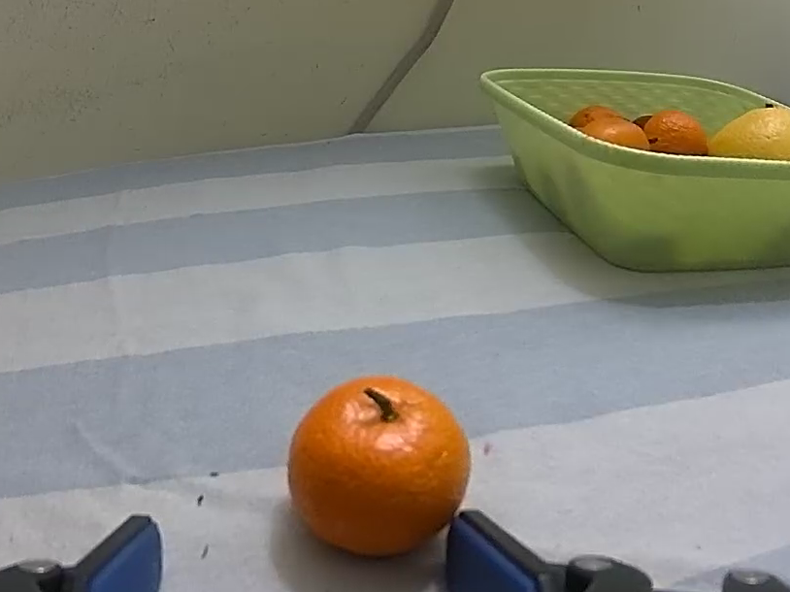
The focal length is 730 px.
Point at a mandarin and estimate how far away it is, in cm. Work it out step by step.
Position in the image: (378, 465)
Endpoints: (287, 467), (471, 467)
Apparent size = 471 − 287 = 184 px
Actual size ≈ 4.1 cm
Depth = focal length × actual size / apparent size = 730 × 4.1 / 184 = 16.3 cm
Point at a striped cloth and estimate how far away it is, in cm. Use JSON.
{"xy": [7, 317], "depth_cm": 26.8}
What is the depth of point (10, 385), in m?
0.228
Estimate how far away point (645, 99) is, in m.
0.383
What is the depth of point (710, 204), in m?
0.245
